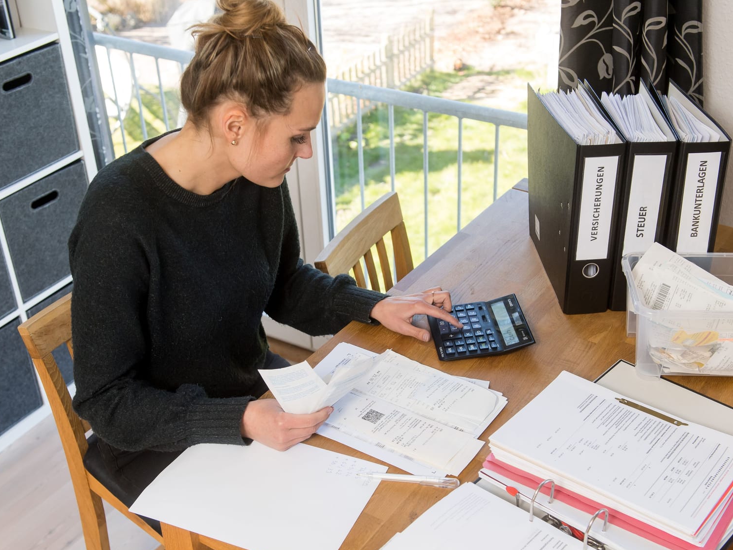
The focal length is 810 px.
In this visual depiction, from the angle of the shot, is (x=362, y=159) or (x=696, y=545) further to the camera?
(x=362, y=159)

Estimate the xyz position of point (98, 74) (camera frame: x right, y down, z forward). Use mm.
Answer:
(-838, -625, 2544)

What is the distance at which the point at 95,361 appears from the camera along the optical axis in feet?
4.03

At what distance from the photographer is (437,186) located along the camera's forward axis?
7.98 feet

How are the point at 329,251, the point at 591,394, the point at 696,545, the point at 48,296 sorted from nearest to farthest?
the point at 696,545
the point at 591,394
the point at 329,251
the point at 48,296

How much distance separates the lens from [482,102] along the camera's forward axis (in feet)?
6.83

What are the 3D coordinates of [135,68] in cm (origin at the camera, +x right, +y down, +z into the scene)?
(-72, -65, 256)

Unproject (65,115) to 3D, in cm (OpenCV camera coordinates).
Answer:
(-85, -45, 231)

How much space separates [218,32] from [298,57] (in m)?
0.12

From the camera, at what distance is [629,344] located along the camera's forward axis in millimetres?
1333

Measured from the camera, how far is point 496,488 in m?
1.04

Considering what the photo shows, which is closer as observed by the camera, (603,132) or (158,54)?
(603,132)

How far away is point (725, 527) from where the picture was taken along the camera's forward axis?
3.08 ft

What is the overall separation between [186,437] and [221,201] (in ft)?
1.35

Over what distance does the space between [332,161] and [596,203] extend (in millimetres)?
1169

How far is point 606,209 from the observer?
4.38 feet

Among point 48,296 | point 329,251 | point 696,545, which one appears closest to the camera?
point 696,545

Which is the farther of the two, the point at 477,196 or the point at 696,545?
the point at 477,196

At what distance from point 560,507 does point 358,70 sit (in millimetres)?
1520

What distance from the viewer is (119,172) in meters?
1.28

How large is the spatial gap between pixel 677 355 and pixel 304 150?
0.65 m

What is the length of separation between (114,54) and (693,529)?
7.28 ft

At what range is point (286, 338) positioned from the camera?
2.72 meters
